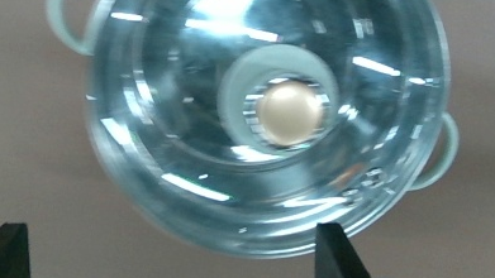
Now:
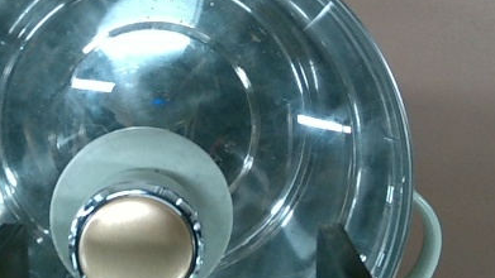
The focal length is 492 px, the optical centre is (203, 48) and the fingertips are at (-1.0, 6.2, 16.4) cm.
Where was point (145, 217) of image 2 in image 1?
[299, 93]
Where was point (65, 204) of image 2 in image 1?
[238, 90]
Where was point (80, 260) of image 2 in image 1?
[256, 118]
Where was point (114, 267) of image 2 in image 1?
[281, 123]
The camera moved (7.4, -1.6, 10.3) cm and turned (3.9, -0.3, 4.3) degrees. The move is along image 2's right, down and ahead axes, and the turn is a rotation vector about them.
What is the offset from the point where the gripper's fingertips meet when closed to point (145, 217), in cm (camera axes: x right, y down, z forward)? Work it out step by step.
Match in image 1: (299, 93)
Lens distortion: small
Corrected for the turn = (299, 93) rotated by (-3.9, 0.3, -4.3) degrees = (307, 120)
Shift in x = 307 - 145 = 162 px
Pixels from centre = 307 - 203 = 104 px
Depth = (focal length × move right - pixels from centre × move ahead) / shift = (492 × 7.4 - 104 × 10.3) / 162 = (3640.8 - 1071.2) / 162 = 2569.6 / 162 = 15.9 cm
Right of the camera = (x - centre x) × depth / focal length = (145 - 203) × 15.9 / 492 = -1.9 cm
Down from the camera = (y - centre y) × depth / focal length = (217 - 48) × 15.9 / 492 = 5.5 cm
Offset = (right, down, depth) - fingertips = (-1.9, 5.5, 15.9) - (-1.0, 6.2, 16.4) = (-0.9, -0.7, -0.5) cm
Would closing now pinch that exact spot? yes
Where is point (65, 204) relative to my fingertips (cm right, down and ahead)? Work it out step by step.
Match in image 1: (238, 90)
Lens distortion: small
Corrected for the turn = (238, 90) rotated by (-3.9, 0.3, -4.3) degrees = (245, 121)
Shift in x = 245 - 65 = 180 px
Pixels from centre = 245 - 203 = 42 px
Depth = (focal length × move right - pixels from centre × move ahead) / shift = (492 × 7.4 - 42 × 10.3) / 180 = (3640.8 - 432.6) / 180 = 3208.2 / 180 = 17.8 cm
Right of the camera = (x - centre x) × depth / focal length = (65 - 203) × 17.8 / 492 = -5.0 cm
Down from the camera = (y - centre y) × depth / focal length = (204 - 48) × 17.8 / 492 = 5.6 cm
Offset = (right, down, depth) - fingertips = (-5.0, 5.6, 17.8) - (-1.0, 6.2, 16.4) = (-4.0, -0.6, 1.4) cm
Would closing now pinch that exact spot? maybe
